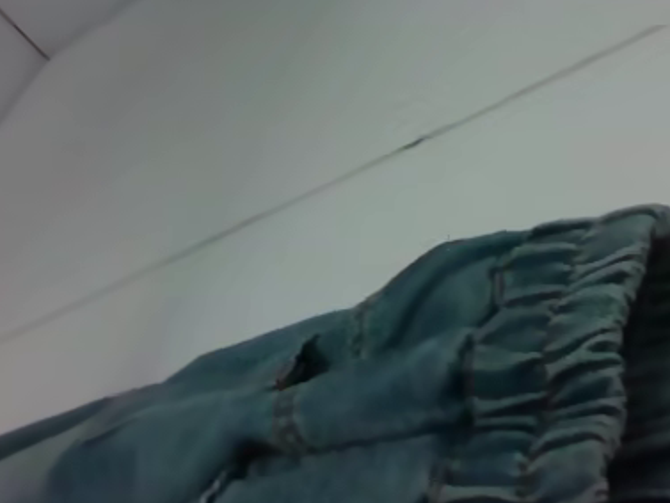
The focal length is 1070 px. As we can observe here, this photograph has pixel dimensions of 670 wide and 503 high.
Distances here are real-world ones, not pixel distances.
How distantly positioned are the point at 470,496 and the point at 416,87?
1.083ft

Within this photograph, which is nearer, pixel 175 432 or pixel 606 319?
pixel 606 319

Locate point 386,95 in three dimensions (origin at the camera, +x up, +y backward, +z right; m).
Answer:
(0.082, -0.562, 0.027)

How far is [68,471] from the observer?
409mm

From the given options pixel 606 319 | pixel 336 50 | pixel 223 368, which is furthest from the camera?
pixel 336 50

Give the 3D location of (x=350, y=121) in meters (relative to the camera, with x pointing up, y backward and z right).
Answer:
(0.069, -0.568, 0.008)

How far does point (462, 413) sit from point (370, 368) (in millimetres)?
37

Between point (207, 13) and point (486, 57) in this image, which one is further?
point (207, 13)

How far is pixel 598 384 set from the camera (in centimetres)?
23.6

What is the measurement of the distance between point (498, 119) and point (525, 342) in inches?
8.77

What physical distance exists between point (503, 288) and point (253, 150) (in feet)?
1.247

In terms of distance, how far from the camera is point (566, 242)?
268 mm

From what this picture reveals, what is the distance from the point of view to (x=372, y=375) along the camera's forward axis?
0.928 feet

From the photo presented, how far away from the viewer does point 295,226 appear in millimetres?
521

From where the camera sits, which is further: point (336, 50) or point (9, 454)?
point (336, 50)

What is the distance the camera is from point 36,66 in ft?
4.122

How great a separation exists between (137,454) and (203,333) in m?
0.136

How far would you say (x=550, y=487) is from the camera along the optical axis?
229 millimetres

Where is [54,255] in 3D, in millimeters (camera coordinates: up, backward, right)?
(-2, -744, -193)

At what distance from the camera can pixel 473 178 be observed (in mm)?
440

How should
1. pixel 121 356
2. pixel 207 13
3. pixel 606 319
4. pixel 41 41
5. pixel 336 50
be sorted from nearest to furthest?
pixel 606 319
pixel 121 356
pixel 336 50
pixel 207 13
pixel 41 41

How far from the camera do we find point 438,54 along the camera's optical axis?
0.553 m

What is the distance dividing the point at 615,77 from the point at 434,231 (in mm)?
93
